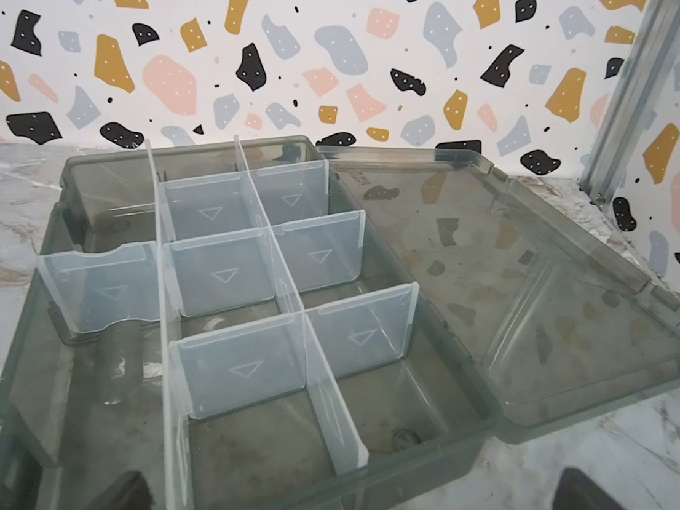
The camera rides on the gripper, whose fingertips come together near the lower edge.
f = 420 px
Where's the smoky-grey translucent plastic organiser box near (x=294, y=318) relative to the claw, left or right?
Left.
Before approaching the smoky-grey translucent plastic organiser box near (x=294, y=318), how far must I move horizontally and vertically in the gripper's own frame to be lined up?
Left: 2.7 centimetres; down: 2.8 centimetres.
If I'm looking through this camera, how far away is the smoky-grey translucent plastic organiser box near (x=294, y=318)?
20.1 centimetres.
